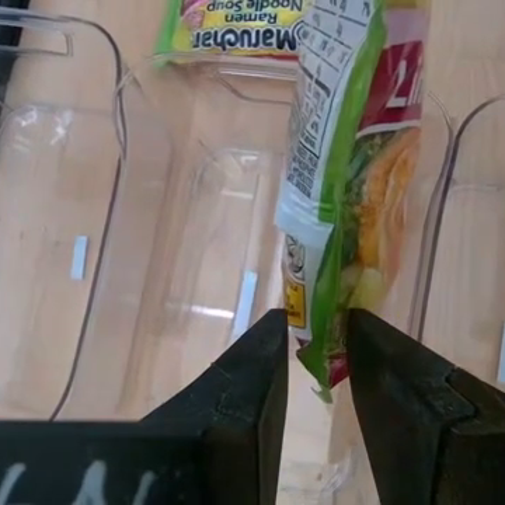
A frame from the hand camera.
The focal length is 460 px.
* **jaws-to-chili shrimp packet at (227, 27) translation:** Left: 4.7 cm, up: 9.8 cm, forward: 25.1 cm
